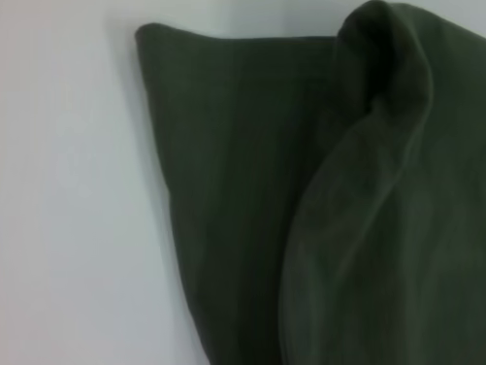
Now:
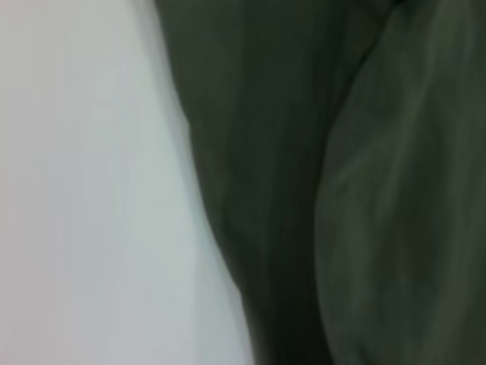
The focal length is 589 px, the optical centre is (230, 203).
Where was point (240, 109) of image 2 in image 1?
[218, 183]
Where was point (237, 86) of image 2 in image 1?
[216, 162]
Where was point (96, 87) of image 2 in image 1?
[84, 152]
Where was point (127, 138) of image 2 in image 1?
[110, 202]
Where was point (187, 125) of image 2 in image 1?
[168, 195]
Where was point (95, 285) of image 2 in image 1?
[68, 348]
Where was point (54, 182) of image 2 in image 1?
[36, 241]
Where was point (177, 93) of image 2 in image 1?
[159, 164]
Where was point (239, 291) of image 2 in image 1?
[208, 361]
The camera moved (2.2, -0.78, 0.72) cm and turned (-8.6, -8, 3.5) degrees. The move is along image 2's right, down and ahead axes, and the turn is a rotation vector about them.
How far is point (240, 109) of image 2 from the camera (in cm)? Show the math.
In image 1: (218, 183)
Lens distortion: small
Corrected for the turn = (218, 183) rotated by (8.6, 8, -3.5) degrees = (297, 91)
Shift in x = 297 - 240 = 57 px
Pixels from centre = 297 - 230 = 67 px
Depth = (focal length * move right - pixels from centre * move ahead) / shift = (589 * 2.2 - 67 * 0.72) / 57 = (1295.8 - 48.24) / 57 = 1247.56 / 57 = 21.9 cm
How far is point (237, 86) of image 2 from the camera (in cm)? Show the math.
In image 1: (216, 162)
Lens distortion: small
Corrected for the turn = (216, 162) rotated by (8.6, 8, -3.5) degrees = (294, 69)
Shift in x = 294 - 237 = 57 px
Pixels from centre = 294 - 230 = 64 px
Depth = (focal length * move right - pixels from centre * move ahead) / shift = (589 * 2.2 - 64 * 0.72) / 57 = (1295.8 - 46.08) / 57 = 1249.72 / 57 = 21.9 cm
